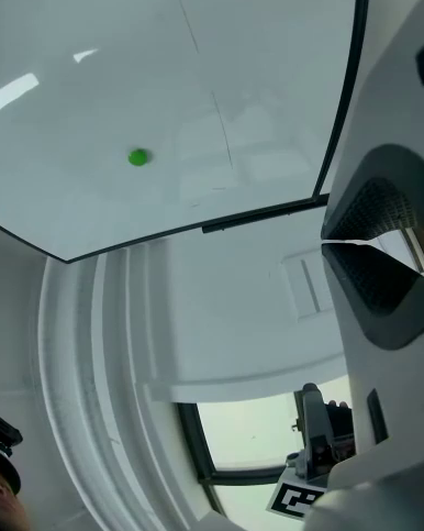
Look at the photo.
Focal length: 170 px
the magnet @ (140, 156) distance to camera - 23 cm.
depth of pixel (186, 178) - 30 cm.
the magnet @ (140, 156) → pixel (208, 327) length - 92 cm.
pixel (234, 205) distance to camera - 39 cm.
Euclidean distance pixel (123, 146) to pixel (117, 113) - 6 cm.
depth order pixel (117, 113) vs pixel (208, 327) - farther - Pixel (208, 327).
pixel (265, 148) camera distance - 24 cm.
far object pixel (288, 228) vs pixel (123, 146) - Pixel (288, 228).
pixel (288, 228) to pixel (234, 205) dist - 73 cm.
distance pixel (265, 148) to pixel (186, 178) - 16 cm.
